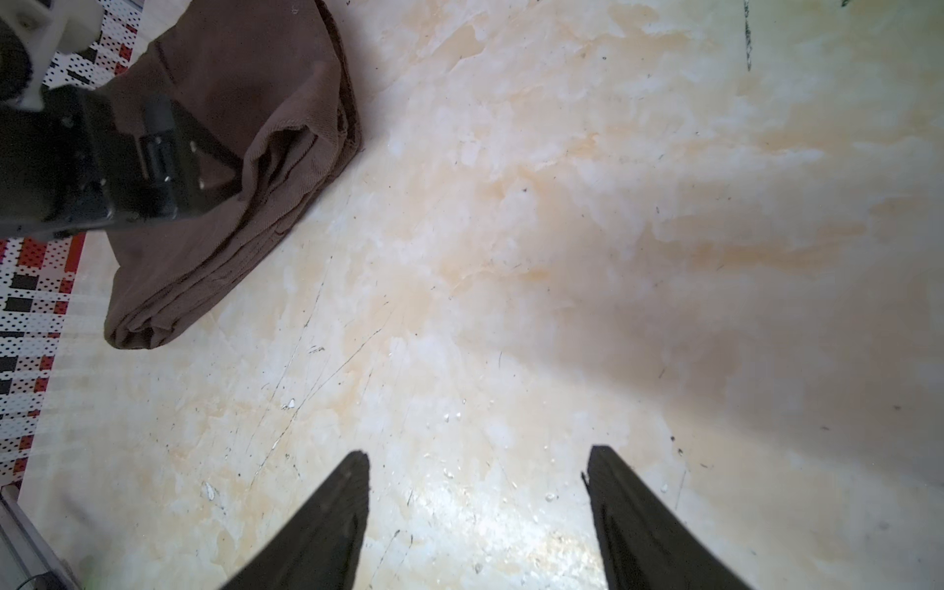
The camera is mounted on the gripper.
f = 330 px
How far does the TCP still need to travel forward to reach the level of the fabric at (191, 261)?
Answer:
Approximately 20.6 cm.
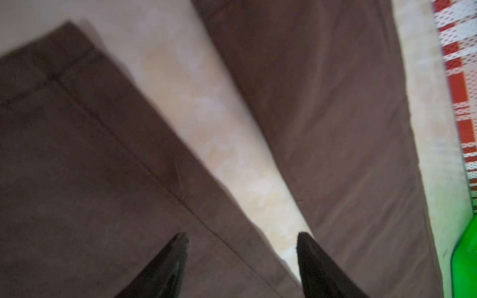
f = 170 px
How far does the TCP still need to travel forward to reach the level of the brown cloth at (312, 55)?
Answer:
Approximately 11.8 cm.
